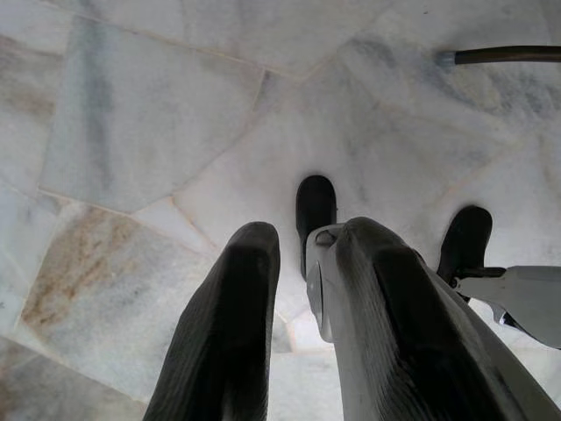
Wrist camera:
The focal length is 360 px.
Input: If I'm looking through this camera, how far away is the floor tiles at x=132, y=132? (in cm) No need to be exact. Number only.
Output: 65
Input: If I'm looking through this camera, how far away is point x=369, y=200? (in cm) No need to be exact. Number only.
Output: 66
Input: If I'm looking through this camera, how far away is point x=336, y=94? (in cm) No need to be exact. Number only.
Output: 64
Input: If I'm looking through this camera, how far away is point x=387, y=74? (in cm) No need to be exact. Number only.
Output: 63
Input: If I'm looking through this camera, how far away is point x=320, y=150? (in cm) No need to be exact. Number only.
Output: 65
